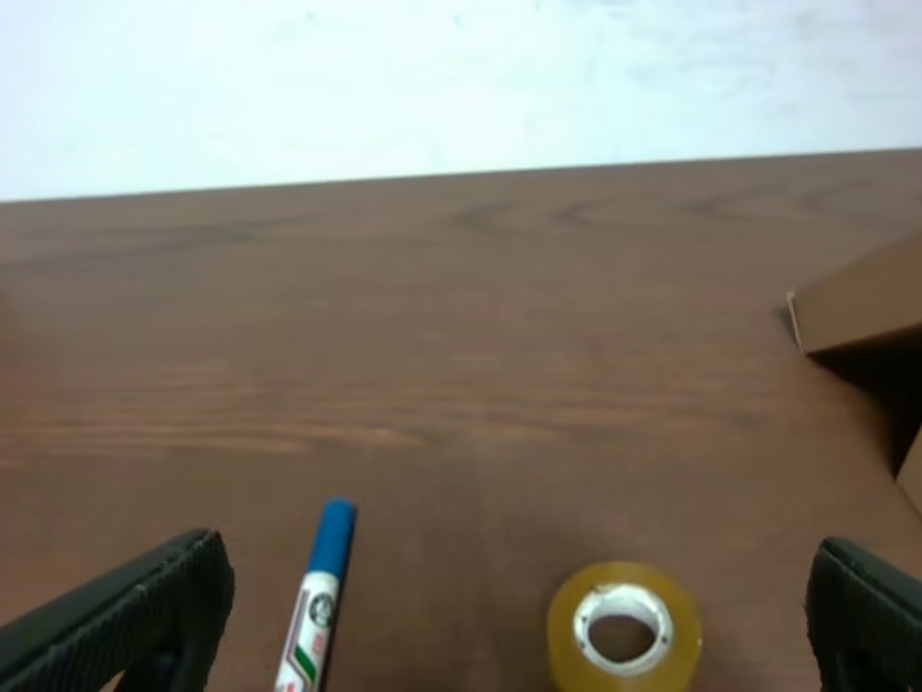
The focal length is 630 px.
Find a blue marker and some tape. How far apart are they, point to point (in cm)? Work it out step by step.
Blue marker: at (302, 664), depth ≈ 22.6 cm
Tape: at (617, 589), depth ≈ 23.8 cm
Gap in the image plane ≈ 11.9 cm
Depth gap = 23.8 − 22.6 = 1.2 cm
Straight-line distance = √(gap in the image plane² + depth gap²) = √(11.9² + 1.2²) = 12.0 cm
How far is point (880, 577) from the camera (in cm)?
7.8
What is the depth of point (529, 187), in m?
0.569
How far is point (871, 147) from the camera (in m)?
0.590
